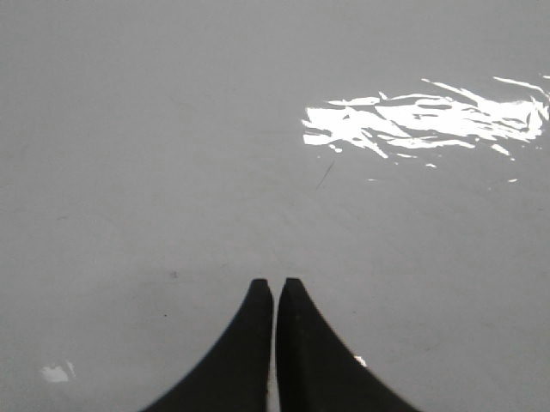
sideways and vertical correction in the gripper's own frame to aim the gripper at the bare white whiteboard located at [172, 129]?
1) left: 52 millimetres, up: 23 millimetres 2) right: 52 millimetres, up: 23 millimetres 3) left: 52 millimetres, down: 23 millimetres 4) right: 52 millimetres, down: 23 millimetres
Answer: 1
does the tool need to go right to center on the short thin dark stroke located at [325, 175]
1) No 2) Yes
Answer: 2
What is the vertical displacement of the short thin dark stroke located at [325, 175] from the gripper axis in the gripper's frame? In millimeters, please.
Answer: Up: 4 millimetres
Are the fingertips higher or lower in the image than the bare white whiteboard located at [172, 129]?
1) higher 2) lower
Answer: 2
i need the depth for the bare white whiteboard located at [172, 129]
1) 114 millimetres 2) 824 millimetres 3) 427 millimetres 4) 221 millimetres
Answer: 4
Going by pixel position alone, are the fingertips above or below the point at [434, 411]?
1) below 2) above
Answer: 2
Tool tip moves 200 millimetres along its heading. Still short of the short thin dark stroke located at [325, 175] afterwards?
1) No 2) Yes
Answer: 1
